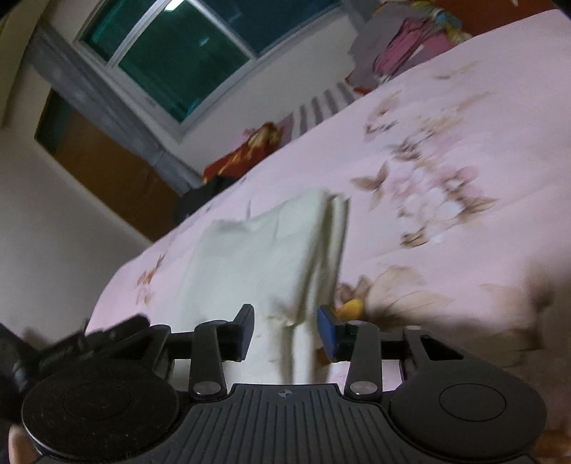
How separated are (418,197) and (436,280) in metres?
0.09

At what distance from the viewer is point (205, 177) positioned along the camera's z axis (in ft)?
5.38

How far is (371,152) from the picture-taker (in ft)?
1.00

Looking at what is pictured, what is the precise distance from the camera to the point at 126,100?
64.30 inches

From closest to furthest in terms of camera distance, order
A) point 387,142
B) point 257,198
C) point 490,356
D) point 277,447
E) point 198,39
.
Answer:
point 277,447 < point 490,356 < point 387,142 < point 257,198 < point 198,39

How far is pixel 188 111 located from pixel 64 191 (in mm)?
1629

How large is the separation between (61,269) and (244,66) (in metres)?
2.35

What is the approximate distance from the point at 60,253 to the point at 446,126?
2.83 meters

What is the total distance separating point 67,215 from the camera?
6.575 feet

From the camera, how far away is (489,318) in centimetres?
12.2

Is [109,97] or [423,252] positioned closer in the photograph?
[423,252]

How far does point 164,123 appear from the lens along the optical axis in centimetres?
183.4

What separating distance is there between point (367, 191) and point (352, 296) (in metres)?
0.12

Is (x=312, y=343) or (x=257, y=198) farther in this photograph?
(x=257, y=198)

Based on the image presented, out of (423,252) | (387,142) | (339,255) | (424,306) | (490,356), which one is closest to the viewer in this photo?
(490,356)

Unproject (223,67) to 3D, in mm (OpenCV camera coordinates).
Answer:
(-448, -1289, 1572)

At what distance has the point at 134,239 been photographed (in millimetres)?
2619

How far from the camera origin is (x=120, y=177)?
2.11 m

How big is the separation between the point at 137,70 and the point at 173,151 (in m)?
0.79

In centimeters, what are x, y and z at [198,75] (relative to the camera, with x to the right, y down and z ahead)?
(-65.0, -127.0, 160.8)

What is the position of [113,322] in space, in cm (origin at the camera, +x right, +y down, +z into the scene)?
(-46.8, 20.6, 59.3)

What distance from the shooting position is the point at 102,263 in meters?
2.22

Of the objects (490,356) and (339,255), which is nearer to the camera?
(490,356)
